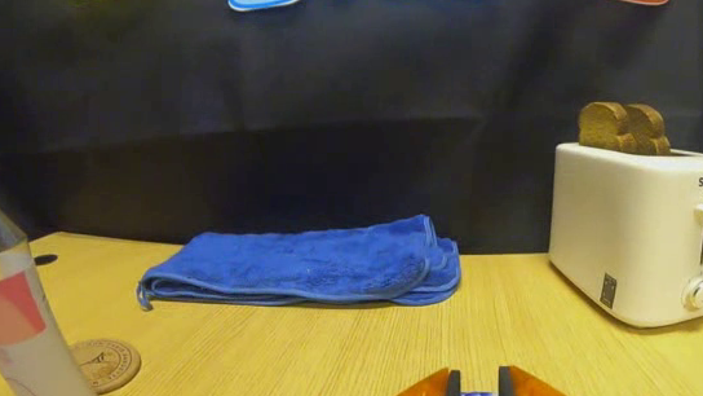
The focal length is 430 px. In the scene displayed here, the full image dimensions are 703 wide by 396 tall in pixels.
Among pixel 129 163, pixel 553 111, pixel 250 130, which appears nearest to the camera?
pixel 553 111

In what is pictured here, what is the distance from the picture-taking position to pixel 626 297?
27.7 cm

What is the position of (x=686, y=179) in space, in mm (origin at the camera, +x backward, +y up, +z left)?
(-230, 16, -244)

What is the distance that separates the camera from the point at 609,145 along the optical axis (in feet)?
1.096

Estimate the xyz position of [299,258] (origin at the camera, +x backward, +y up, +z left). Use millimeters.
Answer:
(-453, -74, 60)

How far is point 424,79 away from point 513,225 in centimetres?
24.3

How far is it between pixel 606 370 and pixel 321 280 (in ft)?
0.912

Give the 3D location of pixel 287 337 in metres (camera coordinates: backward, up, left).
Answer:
(-0.341, -0.135, 0.062)

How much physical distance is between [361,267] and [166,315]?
0.220 meters

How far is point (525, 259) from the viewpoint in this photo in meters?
0.488

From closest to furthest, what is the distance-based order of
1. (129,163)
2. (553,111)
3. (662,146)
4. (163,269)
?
(662,146) < (163,269) < (553,111) < (129,163)

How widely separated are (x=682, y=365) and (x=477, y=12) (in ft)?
1.596

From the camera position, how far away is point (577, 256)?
371 mm

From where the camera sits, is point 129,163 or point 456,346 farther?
point 129,163

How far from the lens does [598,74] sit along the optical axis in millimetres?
444

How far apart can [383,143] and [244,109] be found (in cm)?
19.3

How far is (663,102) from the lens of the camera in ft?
1.424

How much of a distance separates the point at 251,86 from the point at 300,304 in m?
0.313

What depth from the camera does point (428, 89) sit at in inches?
18.91

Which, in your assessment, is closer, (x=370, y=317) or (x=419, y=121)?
(x=370, y=317)

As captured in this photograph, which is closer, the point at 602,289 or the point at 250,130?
the point at 602,289

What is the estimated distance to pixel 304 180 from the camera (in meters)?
0.540

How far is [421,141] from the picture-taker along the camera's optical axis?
0.498 metres
